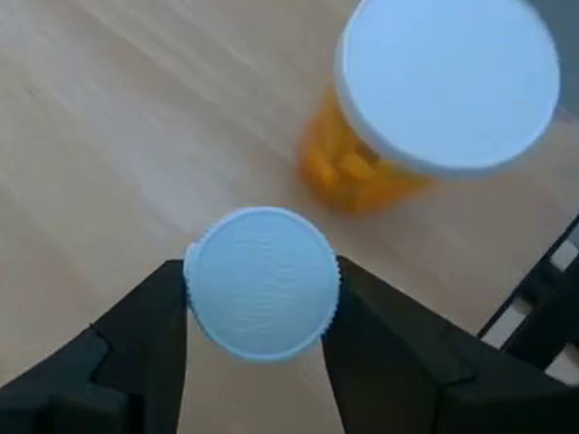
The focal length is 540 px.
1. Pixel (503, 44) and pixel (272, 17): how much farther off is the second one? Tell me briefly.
The range offset of pixel (272, 17) beyond pixel (503, 44) is 2.5 in.
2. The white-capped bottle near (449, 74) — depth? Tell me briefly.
The white-capped bottle near (449, 74) sits 4.5 in from the camera.
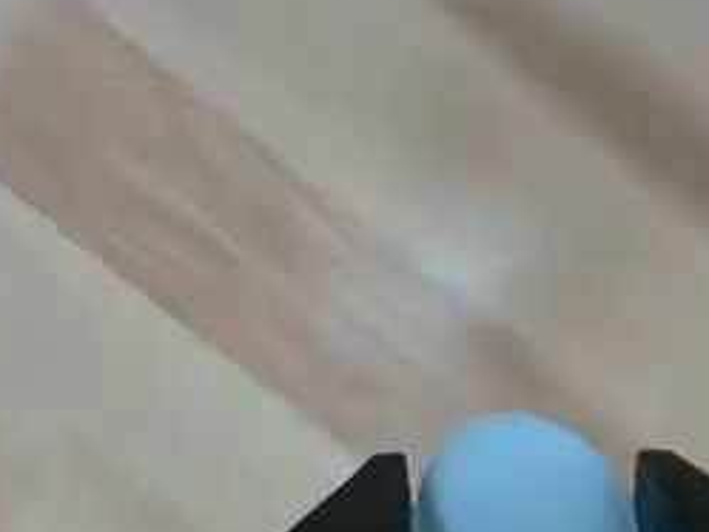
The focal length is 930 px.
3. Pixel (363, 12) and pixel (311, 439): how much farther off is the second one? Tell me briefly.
The range offset of pixel (311, 439) beyond pixel (363, 12) is 1.2 in.
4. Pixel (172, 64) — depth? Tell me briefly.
Pixel (172, 64) sits 7.5 in from the camera.
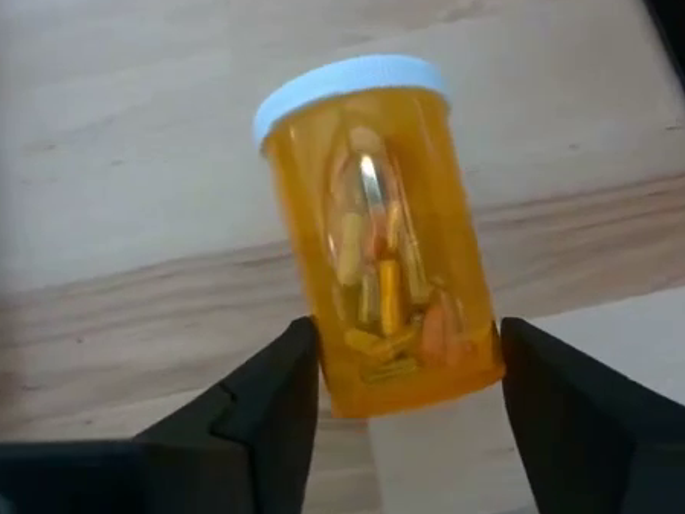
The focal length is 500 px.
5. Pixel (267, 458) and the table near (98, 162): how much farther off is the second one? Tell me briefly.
The range offset of the table near (98, 162) beyond pixel (267, 458) is 3.1 in.
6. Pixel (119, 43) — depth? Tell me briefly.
Pixel (119, 43) sits 6.0 in from the camera.
